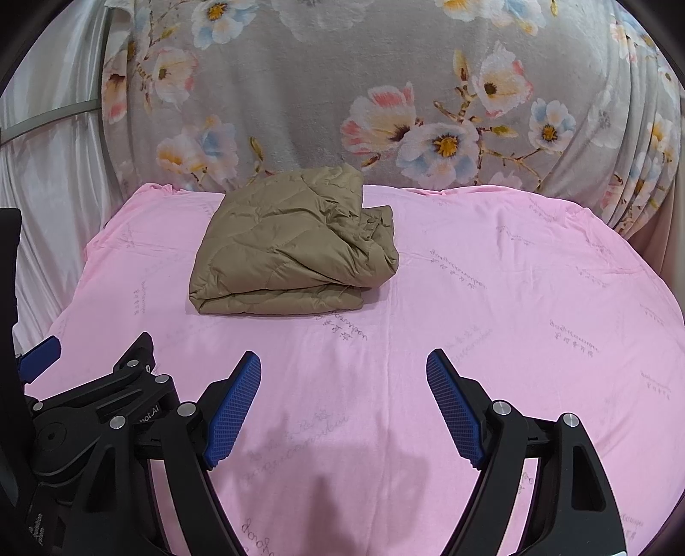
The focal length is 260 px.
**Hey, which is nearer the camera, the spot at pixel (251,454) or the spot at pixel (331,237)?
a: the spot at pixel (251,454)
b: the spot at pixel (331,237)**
a

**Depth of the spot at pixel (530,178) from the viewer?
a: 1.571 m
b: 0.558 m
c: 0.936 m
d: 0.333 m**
b

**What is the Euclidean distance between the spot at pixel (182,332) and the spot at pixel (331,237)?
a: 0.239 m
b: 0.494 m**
a

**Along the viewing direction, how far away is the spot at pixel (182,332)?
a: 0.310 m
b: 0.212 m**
a

